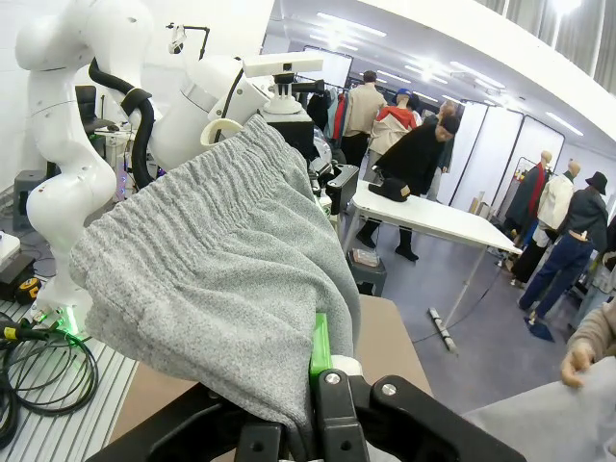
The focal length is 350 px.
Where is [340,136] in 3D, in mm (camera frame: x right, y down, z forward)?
(371, -1257, 3968)

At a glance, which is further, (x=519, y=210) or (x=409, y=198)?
(x=519, y=210)

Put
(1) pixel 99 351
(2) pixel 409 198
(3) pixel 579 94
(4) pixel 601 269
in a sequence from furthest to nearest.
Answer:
(3) pixel 579 94
(4) pixel 601 269
(2) pixel 409 198
(1) pixel 99 351

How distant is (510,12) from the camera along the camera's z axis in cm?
331.8

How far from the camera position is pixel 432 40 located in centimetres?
376.7

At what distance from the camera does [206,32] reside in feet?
6.870

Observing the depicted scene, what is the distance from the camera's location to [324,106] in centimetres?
373.4

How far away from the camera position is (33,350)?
0.597 meters

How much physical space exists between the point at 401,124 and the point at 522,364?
2777mm

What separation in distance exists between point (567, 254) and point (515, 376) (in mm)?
1342

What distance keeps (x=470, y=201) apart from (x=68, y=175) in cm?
559.9

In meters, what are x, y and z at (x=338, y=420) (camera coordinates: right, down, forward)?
(0.008, 0.047, 0.084)

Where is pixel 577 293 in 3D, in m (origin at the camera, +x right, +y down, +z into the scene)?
(3.725, 0.684, 3.792)

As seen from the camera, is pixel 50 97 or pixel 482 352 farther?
pixel 482 352

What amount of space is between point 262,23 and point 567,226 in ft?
12.881

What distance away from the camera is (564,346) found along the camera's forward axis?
2.620 m

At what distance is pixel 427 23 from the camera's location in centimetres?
322.8

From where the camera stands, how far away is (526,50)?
3.224 metres

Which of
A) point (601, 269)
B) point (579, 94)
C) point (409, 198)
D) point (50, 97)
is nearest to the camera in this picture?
point (50, 97)

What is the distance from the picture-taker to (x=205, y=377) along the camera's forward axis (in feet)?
0.291

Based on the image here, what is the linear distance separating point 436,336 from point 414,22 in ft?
11.006

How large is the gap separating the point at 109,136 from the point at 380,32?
399.5 cm

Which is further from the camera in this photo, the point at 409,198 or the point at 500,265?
the point at 500,265
